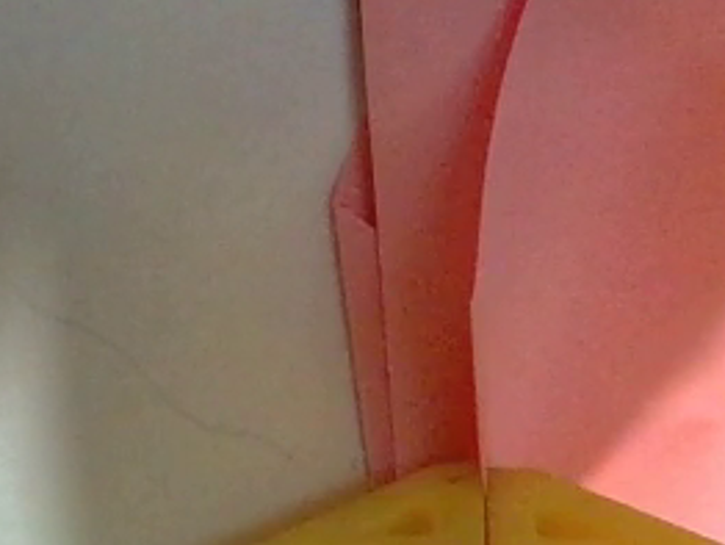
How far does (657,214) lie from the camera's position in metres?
0.11

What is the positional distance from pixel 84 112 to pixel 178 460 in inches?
1.01

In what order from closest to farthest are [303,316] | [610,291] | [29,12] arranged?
[29,12]
[303,316]
[610,291]

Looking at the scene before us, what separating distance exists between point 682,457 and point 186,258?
0.07 m

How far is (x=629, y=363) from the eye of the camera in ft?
0.35

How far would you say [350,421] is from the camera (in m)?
0.09

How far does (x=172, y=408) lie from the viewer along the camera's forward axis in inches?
3.00

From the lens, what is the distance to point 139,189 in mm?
70

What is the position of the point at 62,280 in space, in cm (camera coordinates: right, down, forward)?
(-1.8, 0.0, 6.8)

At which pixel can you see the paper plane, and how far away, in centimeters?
[657, 9], 10.0 centimeters

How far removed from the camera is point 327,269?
0.272 ft

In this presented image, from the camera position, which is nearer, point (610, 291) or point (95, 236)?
point (95, 236)

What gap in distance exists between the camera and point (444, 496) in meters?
0.09

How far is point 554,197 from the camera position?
9.7 cm

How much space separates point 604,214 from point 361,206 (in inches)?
1.12

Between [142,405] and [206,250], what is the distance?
0.42 inches

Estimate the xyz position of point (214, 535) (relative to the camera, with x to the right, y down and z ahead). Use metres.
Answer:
(-0.010, 0.018, 0.082)

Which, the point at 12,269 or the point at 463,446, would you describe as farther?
the point at 463,446
